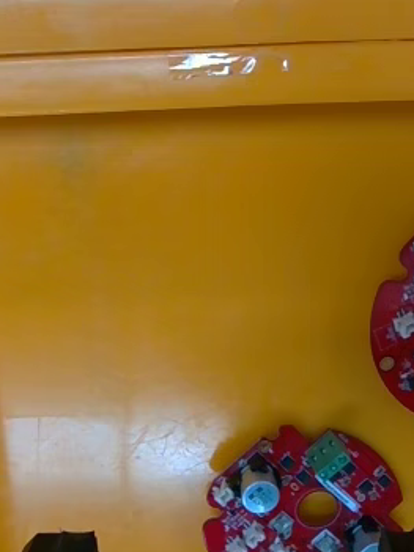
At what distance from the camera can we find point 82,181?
239 millimetres

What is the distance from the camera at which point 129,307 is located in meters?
0.258

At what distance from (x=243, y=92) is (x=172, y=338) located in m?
0.128

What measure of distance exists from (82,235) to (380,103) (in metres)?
0.132

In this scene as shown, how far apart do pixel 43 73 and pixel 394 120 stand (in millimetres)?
127

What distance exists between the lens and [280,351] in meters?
0.261

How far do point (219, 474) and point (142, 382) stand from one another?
58 millimetres

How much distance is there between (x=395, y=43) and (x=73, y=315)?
0.168m

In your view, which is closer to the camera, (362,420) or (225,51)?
(225,51)

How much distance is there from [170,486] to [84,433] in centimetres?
4.8

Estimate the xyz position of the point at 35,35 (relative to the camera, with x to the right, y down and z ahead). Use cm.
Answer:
(-4.4, -6.2, 15.9)

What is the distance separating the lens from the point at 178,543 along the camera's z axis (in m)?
0.304

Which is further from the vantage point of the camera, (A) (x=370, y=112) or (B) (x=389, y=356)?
(B) (x=389, y=356)

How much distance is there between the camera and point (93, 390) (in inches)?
10.81

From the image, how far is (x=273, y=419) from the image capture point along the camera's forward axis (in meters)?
0.274

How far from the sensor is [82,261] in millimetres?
252

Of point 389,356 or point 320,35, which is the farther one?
point 389,356

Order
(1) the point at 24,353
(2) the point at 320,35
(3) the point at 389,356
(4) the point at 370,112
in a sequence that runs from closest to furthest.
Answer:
(2) the point at 320,35
(4) the point at 370,112
(3) the point at 389,356
(1) the point at 24,353

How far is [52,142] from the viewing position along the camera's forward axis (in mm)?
234

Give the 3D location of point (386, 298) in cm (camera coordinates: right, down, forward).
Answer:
(6.9, 0.8, 23.5)

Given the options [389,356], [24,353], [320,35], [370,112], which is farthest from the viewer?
[24,353]

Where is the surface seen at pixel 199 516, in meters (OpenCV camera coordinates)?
(-0.004, 0.114, 0.297)

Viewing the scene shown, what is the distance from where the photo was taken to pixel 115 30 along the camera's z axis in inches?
6.19
